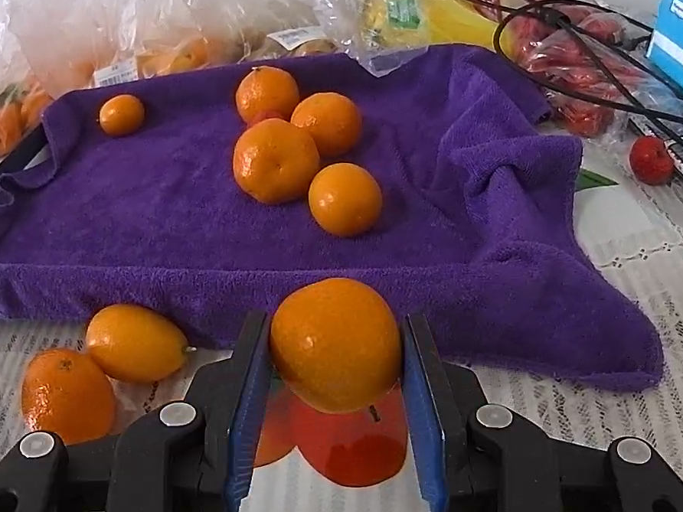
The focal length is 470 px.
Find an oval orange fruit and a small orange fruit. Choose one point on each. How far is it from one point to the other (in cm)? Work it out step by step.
Oval orange fruit: at (346, 198), depth ≈ 20.6 cm
Small orange fruit: at (333, 340), depth ≈ 10.1 cm
Offset in the image plane ≈ 3.3 cm
Depth offset = 20.6 - 10.1 = 10.5 cm
Distance = √(offset in the image plane² + depth offset²) = √(3.3² + 10.5²) = 11.0 cm
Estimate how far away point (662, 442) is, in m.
0.120
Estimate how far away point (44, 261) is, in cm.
23.7
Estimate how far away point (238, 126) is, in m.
0.319
